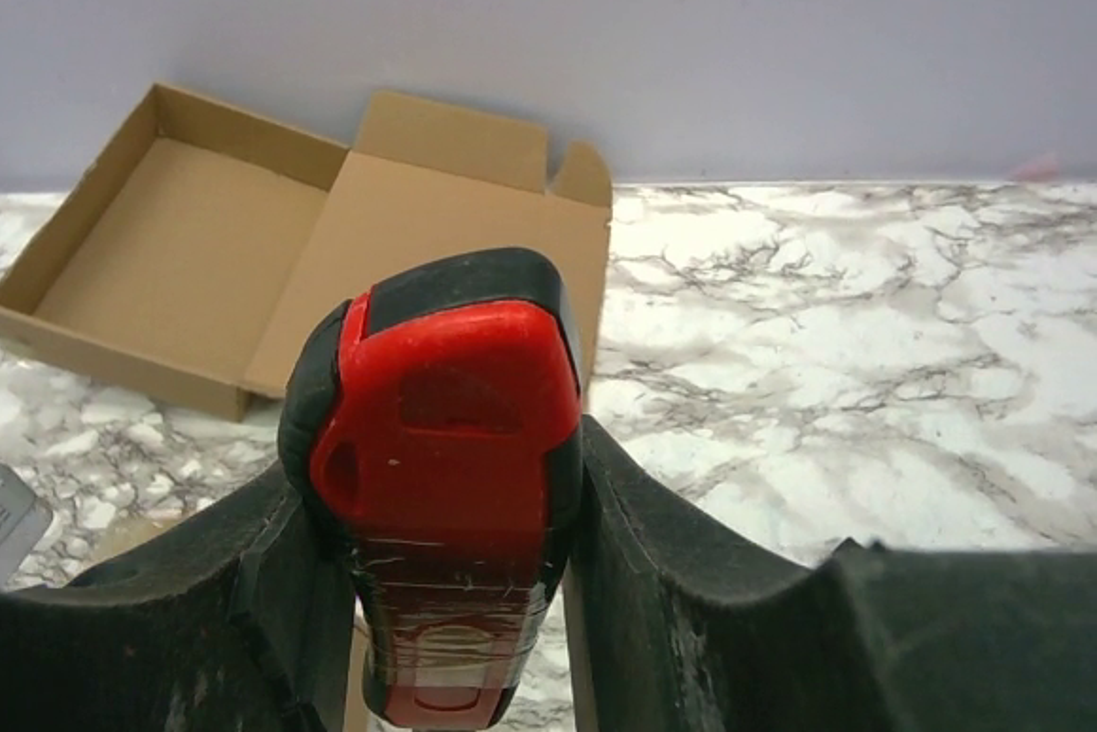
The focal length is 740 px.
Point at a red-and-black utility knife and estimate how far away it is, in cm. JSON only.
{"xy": [430, 430], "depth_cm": 9.0}
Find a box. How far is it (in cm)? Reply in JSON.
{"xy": [220, 226], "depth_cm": 65.5}
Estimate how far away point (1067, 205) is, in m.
0.615
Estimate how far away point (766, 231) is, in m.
0.630
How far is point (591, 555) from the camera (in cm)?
9.5
